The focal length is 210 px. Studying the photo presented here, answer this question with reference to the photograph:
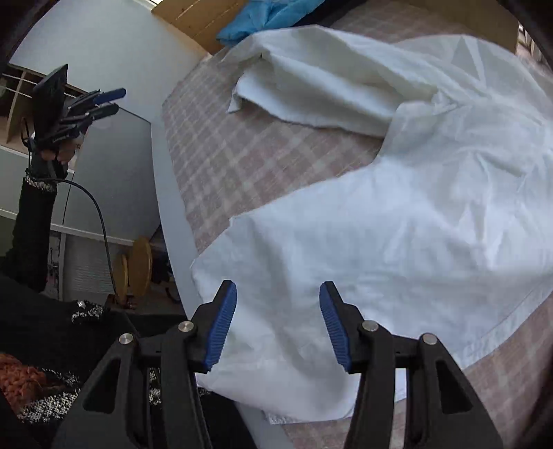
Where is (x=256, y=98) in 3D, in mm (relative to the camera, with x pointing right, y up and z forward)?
(-29, 183, 254)

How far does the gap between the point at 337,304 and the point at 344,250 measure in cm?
6.8

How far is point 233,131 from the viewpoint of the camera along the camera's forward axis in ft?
0.94

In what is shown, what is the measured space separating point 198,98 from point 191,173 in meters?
0.22

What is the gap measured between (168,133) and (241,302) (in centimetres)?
44.1

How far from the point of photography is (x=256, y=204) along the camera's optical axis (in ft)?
0.77

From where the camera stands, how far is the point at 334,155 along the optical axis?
196mm

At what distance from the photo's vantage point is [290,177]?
0.716ft

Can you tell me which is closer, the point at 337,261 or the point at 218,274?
the point at 337,261

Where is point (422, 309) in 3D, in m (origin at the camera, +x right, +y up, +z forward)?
(0.108, -0.060, 0.123)

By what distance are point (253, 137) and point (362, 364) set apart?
0.27m

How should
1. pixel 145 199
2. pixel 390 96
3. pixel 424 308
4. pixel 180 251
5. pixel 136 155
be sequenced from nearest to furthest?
pixel 424 308
pixel 390 96
pixel 180 251
pixel 136 155
pixel 145 199

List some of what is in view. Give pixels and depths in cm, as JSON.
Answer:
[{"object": "white shirt", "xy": [397, 214], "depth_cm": 13.3}]

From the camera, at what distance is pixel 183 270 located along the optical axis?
0.942 feet

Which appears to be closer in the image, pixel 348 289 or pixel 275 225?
pixel 348 289

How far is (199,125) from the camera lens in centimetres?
34.9

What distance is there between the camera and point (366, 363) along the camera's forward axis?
60 mm

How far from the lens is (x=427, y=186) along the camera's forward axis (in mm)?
126
